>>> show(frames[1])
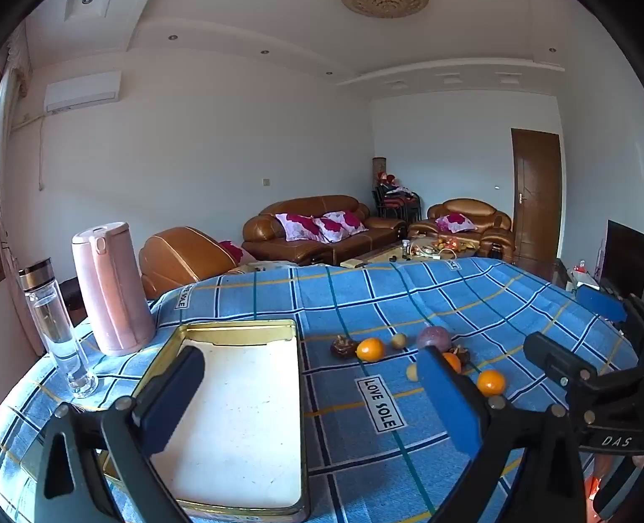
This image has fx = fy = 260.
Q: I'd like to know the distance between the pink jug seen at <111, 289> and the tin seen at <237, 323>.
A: 21.0 cm
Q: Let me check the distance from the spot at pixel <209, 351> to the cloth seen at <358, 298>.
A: 29.5 cm
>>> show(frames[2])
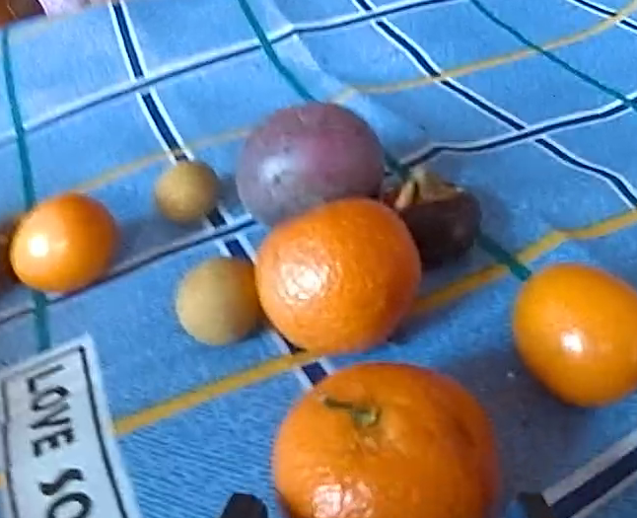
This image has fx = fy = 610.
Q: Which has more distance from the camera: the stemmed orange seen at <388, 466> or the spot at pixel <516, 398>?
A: the spot at pixel <516, 398>
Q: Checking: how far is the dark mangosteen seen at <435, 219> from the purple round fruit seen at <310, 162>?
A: 4.5 cm
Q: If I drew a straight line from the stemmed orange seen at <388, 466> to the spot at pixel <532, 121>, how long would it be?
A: 23.8 cm
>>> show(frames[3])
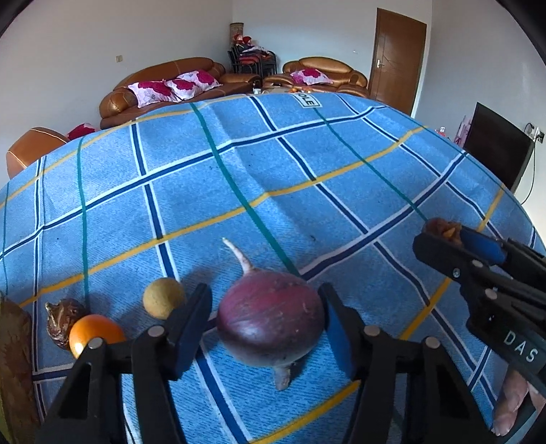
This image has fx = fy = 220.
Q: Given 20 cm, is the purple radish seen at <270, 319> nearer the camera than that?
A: yes
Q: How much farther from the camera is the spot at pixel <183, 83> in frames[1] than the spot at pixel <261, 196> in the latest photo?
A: 172.7 cm
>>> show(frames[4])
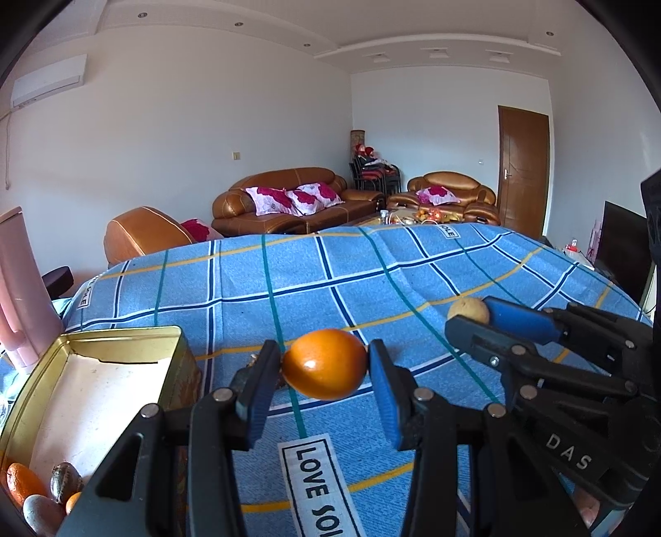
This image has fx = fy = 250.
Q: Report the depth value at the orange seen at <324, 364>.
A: 10.4 cm
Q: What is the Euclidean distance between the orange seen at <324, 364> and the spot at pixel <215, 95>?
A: 304.0 cm
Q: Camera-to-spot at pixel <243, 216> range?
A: 224.3 cm
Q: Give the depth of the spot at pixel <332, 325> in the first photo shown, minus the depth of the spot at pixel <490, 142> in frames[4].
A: -237.9 cm
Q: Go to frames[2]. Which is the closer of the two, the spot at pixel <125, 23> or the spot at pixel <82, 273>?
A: the spot at pixel <82, 273>
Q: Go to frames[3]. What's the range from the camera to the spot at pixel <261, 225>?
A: 17.5 cm
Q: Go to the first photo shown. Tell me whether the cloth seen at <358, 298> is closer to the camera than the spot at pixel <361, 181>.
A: yes
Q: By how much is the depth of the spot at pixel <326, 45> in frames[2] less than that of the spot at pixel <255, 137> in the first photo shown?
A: 237.5 cm
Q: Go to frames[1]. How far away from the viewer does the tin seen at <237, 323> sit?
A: 37.7 cm
